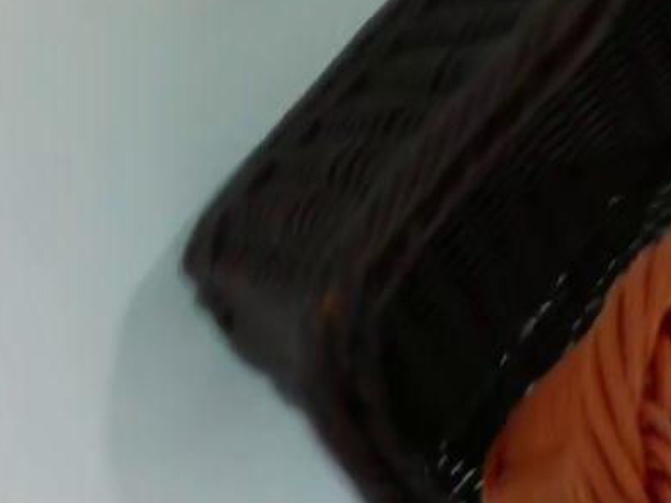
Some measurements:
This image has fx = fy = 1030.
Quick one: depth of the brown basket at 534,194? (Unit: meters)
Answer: 0.381 m.
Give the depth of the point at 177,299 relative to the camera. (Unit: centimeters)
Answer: 30.3 cm.
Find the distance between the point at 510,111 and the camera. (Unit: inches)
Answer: 9.1 in.
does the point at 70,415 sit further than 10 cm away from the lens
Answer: Yes.
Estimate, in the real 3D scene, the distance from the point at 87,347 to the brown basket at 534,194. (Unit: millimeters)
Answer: 176 mm.
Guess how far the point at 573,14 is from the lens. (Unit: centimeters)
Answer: 24.0 cm.
